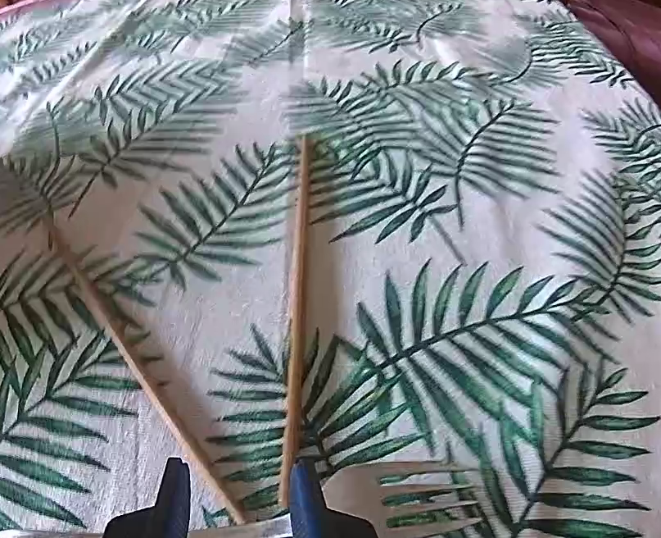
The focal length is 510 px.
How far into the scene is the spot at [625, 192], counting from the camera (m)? The spot at [625, 192] sits about 0.267 m away.
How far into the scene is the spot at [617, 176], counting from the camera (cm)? Estimated at 27.6 cm.
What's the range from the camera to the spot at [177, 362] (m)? Somewhere near 0.189 m.
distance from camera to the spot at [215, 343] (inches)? Maybe 7.7 in.
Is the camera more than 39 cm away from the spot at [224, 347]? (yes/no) no
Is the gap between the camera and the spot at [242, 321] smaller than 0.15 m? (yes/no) no
